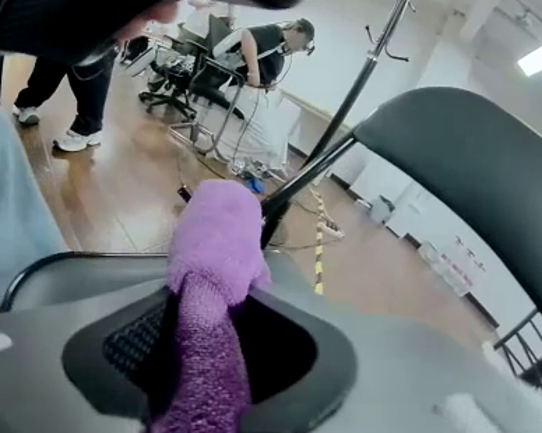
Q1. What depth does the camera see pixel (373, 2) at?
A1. approximately 202.6 cm

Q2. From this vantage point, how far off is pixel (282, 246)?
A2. approximately 116.0 cm

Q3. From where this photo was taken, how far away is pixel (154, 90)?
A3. approximately 168.2 cm

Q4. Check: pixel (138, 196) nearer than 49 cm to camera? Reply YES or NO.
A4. NO

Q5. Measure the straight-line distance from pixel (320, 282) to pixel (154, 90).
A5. approximately 223.8 cm

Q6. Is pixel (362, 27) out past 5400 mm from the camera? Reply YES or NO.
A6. NO

